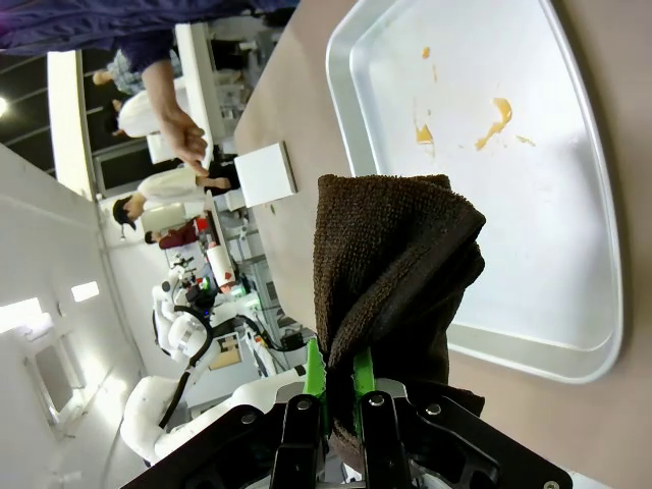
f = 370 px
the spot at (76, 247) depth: 395.5 cm.
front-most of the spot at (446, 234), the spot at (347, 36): The spot at (446, 234).
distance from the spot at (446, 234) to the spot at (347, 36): 34.3 cm.
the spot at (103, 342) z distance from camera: 389.4 cm.
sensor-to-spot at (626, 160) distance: 16.4 cm.
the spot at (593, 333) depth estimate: 21.5 cm.
